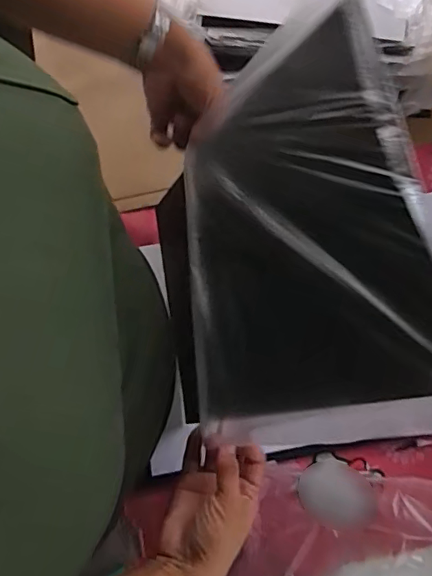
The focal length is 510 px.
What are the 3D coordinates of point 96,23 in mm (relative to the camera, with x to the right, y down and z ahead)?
(-99, -224, 427)

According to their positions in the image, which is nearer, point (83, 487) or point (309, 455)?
point (83, 487)

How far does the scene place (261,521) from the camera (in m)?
0.558

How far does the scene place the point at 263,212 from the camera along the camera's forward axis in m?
0.394

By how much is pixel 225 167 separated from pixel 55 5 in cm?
19.0

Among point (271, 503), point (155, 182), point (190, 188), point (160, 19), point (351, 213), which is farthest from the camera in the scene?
point (155, 182)

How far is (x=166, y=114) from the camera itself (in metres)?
0.502

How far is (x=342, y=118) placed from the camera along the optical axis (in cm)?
31.5

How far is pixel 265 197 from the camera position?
39.0 cm

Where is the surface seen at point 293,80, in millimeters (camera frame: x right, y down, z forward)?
(56, -149, 352)

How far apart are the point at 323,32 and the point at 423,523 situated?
0.480 metres

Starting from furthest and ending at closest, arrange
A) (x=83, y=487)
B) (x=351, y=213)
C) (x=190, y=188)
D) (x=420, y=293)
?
(x=190, y=188) > (x=351, y=213) > (x=420, y=293) > (x=83, y=487)

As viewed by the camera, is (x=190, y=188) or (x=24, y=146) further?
(x=190, y=188)

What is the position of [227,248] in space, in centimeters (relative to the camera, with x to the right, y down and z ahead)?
(1.1, -3.5, 43.4)

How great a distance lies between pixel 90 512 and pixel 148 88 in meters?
0.378

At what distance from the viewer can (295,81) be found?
1.150ft

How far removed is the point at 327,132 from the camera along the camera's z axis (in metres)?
0.328

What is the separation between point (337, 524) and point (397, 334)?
1.064ft

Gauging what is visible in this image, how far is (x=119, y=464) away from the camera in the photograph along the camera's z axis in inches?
9.95

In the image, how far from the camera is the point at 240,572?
554 mm

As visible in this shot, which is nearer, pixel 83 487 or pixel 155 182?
pixel 83 487

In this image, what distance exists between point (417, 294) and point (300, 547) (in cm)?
36.4

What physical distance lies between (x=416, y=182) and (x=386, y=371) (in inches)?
4.44
